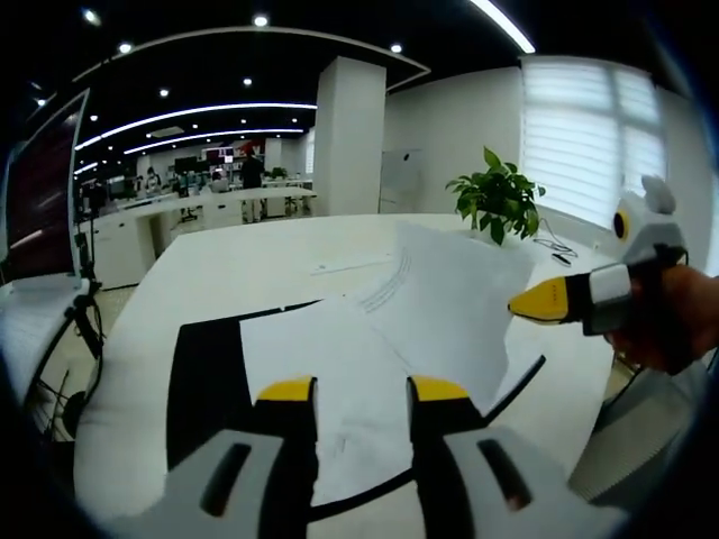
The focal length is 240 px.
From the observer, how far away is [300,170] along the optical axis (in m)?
6.63

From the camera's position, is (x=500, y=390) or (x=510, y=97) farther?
(x=510, y=97)

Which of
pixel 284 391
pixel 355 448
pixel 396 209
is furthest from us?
pixel 396 209

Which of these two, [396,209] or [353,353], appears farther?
[396,209]

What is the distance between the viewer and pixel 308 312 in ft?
1.19

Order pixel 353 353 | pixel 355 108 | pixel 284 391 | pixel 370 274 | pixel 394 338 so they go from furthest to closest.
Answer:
1. pixel 355 108
2. pixel 370 274
3. pixel 394 338
4. pixel 353 353
5. pixel 284 391

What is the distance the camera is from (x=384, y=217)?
1.19m

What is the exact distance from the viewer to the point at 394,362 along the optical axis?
26.9cm

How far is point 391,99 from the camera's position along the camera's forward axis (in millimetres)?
3455

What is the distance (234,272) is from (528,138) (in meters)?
2.77

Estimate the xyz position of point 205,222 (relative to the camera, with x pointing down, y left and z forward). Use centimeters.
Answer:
(-43.3, 149.0, 185.0)

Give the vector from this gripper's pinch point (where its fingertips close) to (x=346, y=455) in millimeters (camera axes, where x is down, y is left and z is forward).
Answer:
(104, 17, 43)

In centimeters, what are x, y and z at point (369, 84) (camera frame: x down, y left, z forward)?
(-236.8, -8.7, 236.5)

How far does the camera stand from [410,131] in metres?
3.21

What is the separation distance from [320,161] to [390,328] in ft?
9.65

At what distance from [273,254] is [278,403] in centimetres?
58.2

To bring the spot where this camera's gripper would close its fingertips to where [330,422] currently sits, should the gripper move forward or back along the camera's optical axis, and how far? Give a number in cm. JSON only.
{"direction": "forward", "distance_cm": 7.5}

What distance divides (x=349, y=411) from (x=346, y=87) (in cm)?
314.3

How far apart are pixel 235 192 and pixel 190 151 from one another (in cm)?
498.9

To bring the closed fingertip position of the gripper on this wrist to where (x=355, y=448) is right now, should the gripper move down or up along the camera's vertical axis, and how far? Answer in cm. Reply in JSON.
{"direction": "down", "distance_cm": 10.2}

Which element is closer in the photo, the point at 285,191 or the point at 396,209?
the point at 285,191

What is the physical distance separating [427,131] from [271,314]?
3.49 metres

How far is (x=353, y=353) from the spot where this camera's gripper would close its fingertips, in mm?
176

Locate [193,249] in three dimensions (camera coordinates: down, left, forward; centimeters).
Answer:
(-6.1, 54.5, 62.2)

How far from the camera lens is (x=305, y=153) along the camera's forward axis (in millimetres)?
6311

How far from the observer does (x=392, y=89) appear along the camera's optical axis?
132.57 inches

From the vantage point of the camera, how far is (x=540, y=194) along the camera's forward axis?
731 millimetres
